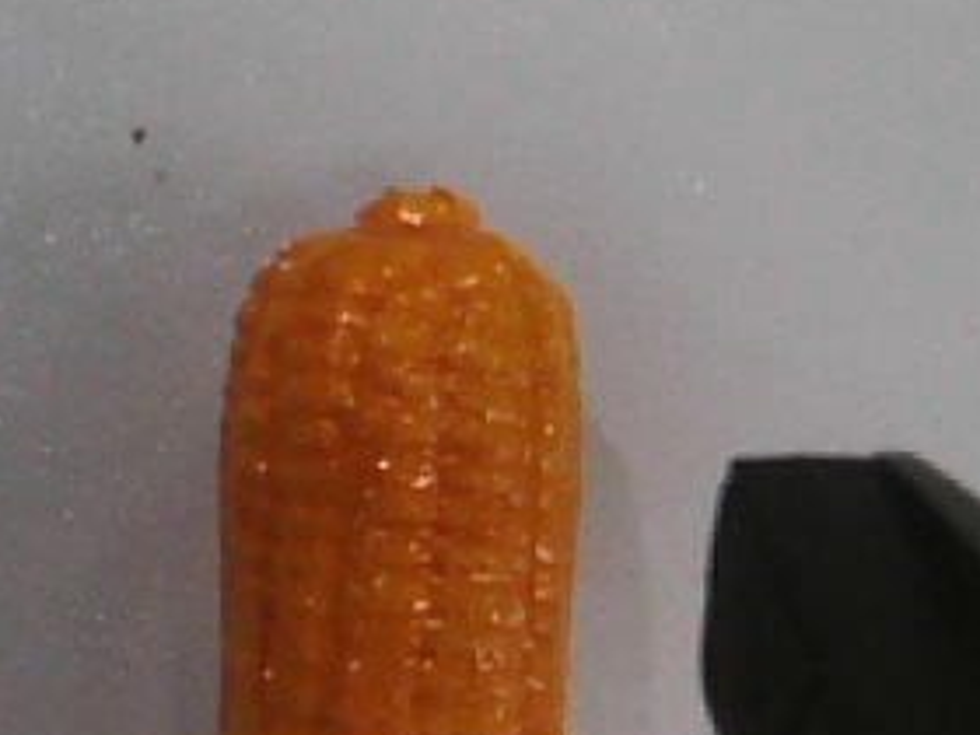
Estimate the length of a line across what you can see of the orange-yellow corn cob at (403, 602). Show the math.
Physical span ≈ 3.9 cm
Edge pixels: (225, 597), (568, 607)
Span in the image = √((568 - 225)² + (607 - 597)²) = 343 px
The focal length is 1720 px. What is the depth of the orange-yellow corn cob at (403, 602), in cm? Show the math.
Distance from the camera = focal length × physical span / span in the image = 1720 × 3.9 / 343 = 19.6 cm
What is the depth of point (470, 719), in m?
0.190
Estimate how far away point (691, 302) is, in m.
0.246
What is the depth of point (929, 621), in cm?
9.2
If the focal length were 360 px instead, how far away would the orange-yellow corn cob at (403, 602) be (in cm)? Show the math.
Distance from the camera = focal length × physical span / span in the image = 360 × 3.9 / 343 = 4.1 cm
